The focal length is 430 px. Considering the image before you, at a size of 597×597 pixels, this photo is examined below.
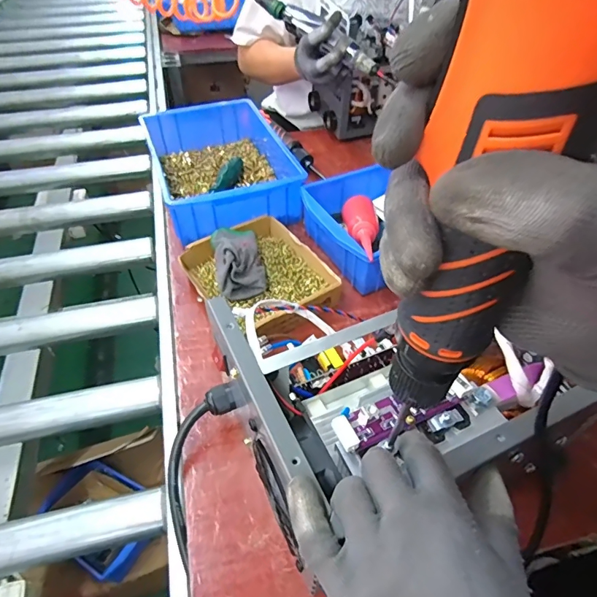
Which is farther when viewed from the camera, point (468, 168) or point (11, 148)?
point (11, 148)

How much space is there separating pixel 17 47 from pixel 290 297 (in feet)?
5.629

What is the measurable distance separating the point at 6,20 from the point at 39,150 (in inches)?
50.47

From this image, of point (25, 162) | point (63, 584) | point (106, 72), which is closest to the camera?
point (63, 584)

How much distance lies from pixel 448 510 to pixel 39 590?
1.055 metres

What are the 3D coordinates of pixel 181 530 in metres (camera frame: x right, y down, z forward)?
(-0.103, 0.204, 0.377)

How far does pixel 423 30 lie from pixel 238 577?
15.33 inches

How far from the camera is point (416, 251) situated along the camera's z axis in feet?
0.466

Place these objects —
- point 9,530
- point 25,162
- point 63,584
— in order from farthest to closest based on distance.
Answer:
point 25,162
point 63,584
point 9,530

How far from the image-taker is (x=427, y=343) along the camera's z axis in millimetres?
177

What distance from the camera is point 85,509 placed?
18.09 inches

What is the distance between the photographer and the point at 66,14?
5.914 feet

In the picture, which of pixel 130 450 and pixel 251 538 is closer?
pixel 251 538

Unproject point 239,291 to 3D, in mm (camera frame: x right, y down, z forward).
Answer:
(-75, -9, 541)

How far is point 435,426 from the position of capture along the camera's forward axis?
30.9cm

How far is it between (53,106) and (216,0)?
0.663m

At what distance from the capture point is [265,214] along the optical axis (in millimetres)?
633

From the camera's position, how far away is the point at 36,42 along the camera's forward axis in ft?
5.347

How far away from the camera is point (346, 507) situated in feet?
0.765

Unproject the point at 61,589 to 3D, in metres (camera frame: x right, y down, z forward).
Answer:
(-0.521, 0.640, 0.945)

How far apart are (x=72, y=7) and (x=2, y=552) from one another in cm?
217.9

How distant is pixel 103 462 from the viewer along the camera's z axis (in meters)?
0.997

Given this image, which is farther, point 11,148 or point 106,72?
point 106,72
